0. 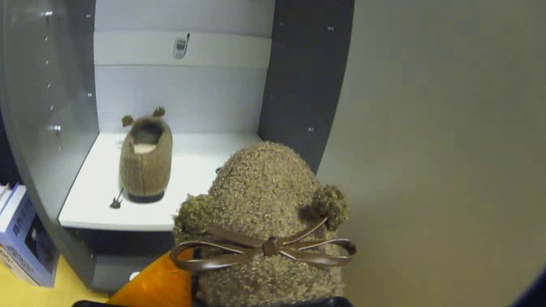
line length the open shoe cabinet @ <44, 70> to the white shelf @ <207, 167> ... 27.6 cm
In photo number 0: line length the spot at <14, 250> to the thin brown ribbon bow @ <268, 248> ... 46.4 cm
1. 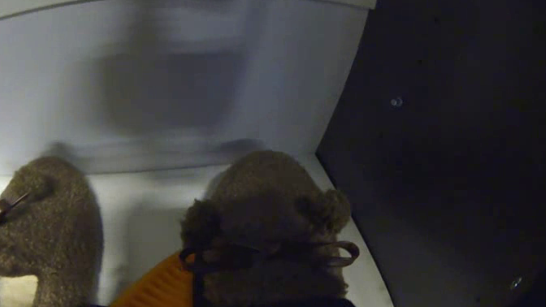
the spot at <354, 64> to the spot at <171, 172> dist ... 15.1 cm
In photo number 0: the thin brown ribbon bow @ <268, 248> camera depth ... 10.4 cm
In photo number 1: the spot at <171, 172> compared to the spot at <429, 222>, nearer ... the spot at <429, 222>
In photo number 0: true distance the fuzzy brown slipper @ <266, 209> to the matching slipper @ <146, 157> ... 22.0 cm
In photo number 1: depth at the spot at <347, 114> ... 17.6 cm
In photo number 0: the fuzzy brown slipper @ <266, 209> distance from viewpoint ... 12.3 cm
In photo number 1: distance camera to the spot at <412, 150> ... 12.9 cm
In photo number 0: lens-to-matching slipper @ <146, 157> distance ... 28.7 cm
